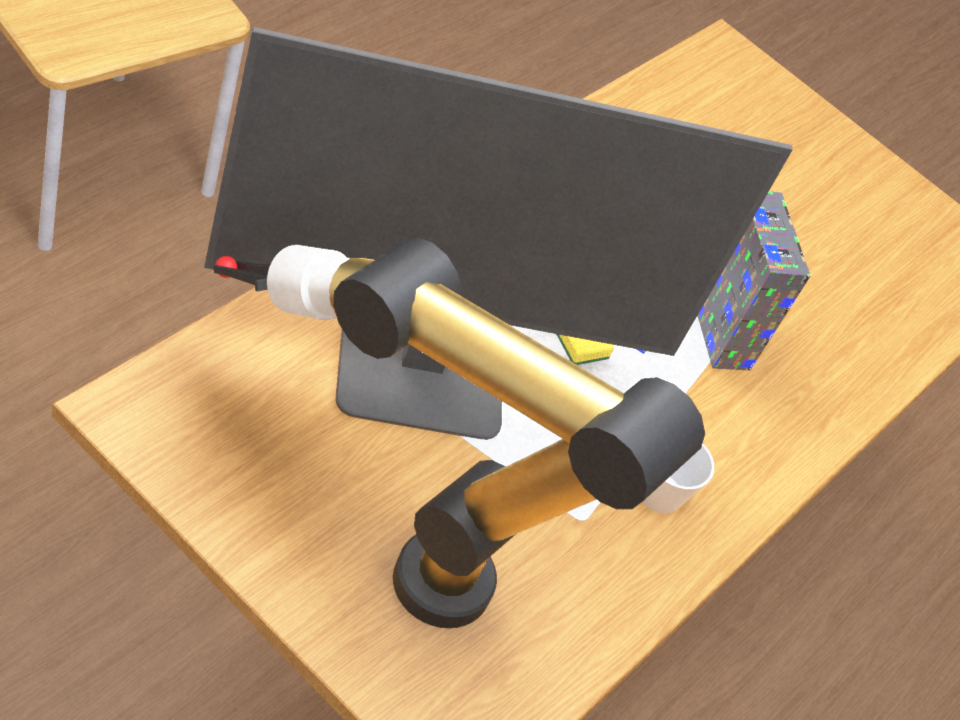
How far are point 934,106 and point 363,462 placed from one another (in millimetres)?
2806

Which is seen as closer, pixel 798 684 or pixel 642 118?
pixel 642 118

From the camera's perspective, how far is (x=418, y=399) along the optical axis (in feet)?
6.77

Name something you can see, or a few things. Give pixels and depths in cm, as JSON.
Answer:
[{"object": "monitor", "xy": [491, 198], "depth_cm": 183.7}]

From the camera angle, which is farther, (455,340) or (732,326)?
(732,326)

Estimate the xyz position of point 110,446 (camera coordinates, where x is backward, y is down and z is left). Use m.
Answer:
(-1.908, 0.104, 0.443)

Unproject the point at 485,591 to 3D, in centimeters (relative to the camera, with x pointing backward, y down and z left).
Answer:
(-187.9, 27.3, -0.6)

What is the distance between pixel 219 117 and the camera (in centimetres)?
321.5

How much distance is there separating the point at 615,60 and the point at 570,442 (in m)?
2.66

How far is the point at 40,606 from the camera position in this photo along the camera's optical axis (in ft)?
8.85

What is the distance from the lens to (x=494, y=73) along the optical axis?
389.4 cm

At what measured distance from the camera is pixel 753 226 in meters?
2.15

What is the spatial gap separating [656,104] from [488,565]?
3.265 feet

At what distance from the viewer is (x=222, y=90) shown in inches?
124.55

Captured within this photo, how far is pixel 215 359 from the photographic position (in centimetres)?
203.1

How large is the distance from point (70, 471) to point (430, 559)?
48.99 inches

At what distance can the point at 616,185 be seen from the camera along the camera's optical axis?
1.82 m

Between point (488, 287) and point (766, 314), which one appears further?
point (766, 314)
